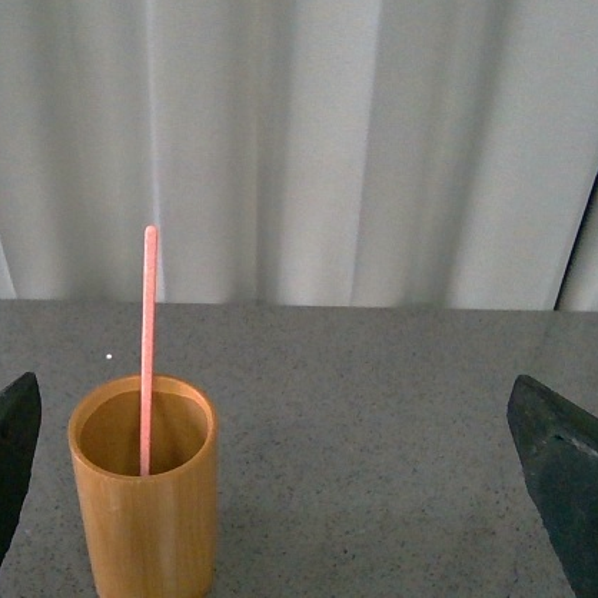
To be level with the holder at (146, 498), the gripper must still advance 11.2 centimetres.
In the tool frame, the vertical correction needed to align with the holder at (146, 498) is 17.7 centimetres down.
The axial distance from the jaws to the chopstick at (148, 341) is 19.1 centimetres.
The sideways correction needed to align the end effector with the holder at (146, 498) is 4.4 centimetres to the left.
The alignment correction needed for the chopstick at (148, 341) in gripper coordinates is 4.9 centimetres to the left and 13.9 centimetres down.
